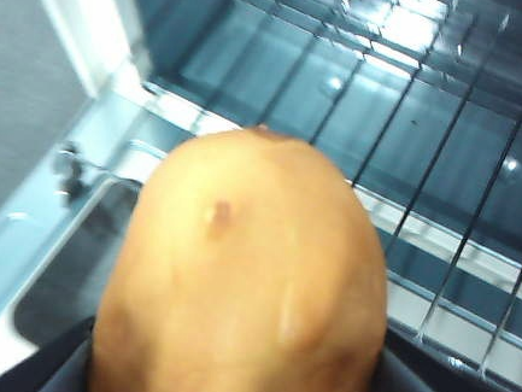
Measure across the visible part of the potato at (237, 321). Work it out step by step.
Physical span ≈ 5.5 cm
Edge pixels: (97, 321), (385, 321)
Apparent span = 385 - 97 = 288 px
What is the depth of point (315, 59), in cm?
29.4
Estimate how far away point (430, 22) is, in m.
0.281
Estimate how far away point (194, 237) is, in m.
0.090
